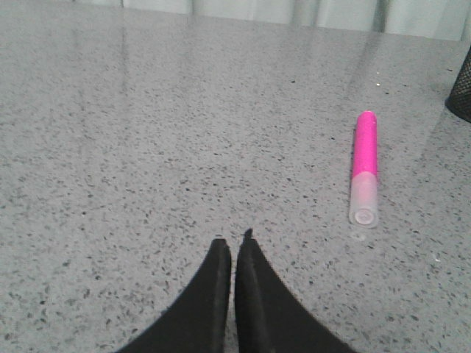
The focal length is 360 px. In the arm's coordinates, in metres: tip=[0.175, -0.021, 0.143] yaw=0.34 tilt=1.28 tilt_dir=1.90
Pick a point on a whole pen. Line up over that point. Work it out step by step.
Whole pen: pixel (366, 168)
Going straight down, the gripper lands at: (225, 340)
Error right in the image ≈ 0.088 m
Error up in the image ≈ 0.114 m
Image right, in the arm's axes = (cos(yaw), sin(yaw)) = (cos(0.34), sin(0.34)) = (0.943, 0.333)
Image up, in the arm's axes = (-sin(yaw), cos(yaw)) = (-0.333, 0.943)
Move = error right × image right + error up × image up = 0.088 × (0.943, 0.333) + 0.114 × (-0.333, 0.943) = (0.045, 0.137) m
Goal = tip + move = (0.175, -0.021) + (0.045, 0.137) = (0.220, 0.116) m
Distance to move = √(0.045² + 0.137²) = 0.144 m
Lined up before moving (within 0.02 m)? 0.144 ≥ 0.02, so no
